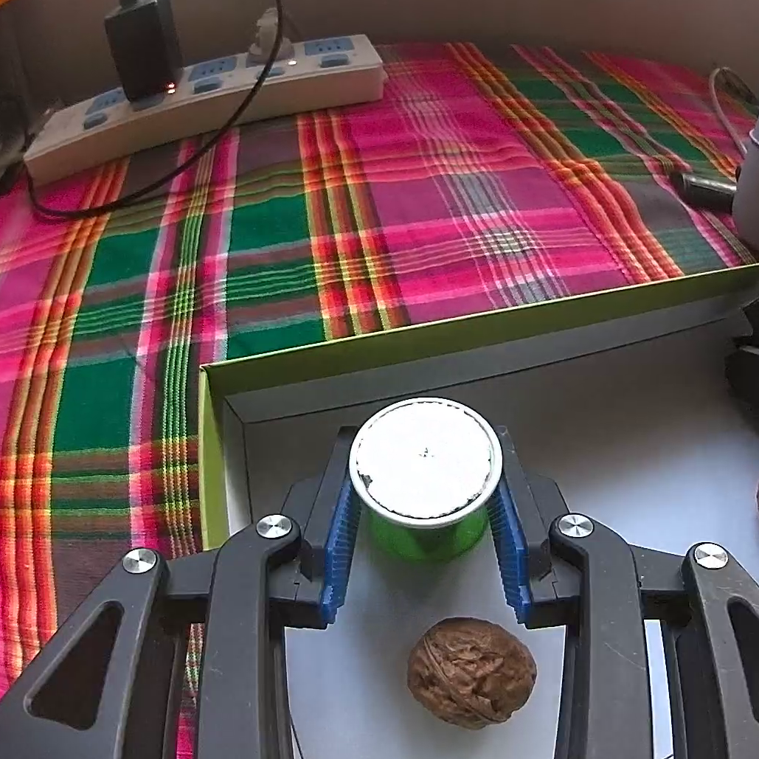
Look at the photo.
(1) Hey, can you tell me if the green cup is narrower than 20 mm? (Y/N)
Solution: N
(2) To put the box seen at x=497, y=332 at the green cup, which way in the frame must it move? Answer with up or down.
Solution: down
